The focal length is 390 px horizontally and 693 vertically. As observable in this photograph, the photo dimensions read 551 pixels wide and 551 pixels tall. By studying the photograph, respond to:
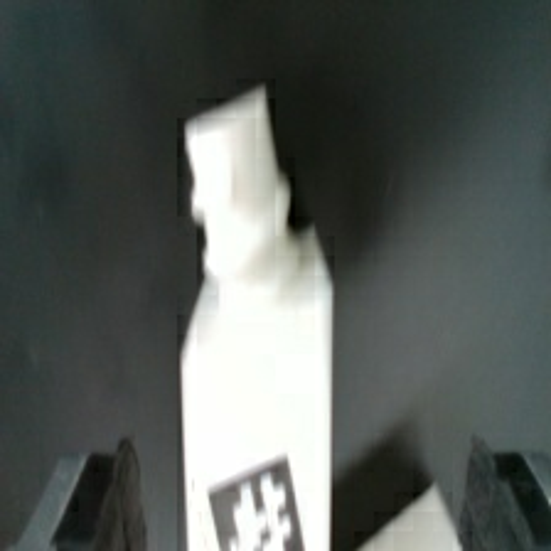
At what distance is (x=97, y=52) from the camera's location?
0.109 m

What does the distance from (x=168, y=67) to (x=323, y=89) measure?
4.4 centimetres

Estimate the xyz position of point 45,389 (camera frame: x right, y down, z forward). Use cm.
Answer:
(-7.4, 2.1, 12.4)

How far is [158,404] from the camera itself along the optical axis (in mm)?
126

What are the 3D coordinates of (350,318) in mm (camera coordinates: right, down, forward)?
(23, 8, 123)

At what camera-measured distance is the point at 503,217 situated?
0.394 feet

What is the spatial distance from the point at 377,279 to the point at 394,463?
0.037 metres

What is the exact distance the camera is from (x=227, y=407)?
9.2cm

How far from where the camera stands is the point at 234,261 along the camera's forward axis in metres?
0.096

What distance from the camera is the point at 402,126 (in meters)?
0.115

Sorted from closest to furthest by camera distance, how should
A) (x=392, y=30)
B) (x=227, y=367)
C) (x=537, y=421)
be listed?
1. (x=227, y=367)
2. (x=392, y=30)
3. (x=537, y=421)

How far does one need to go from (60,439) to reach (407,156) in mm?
120

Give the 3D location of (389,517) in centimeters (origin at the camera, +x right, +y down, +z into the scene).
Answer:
(3.8, 4.8, 13.4)

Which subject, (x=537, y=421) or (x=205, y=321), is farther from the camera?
(x=537, y=421)

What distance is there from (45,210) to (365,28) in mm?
98

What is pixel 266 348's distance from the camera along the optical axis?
0.296 feet

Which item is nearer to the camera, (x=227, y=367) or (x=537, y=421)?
(x=227, y=367)

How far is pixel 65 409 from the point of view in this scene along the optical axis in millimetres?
125

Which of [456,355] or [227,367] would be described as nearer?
[227,367]

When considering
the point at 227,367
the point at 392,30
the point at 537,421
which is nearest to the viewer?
the point at 227,367

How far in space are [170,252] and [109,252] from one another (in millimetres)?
18

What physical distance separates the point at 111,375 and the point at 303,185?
0.069m

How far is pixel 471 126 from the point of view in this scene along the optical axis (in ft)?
0.379
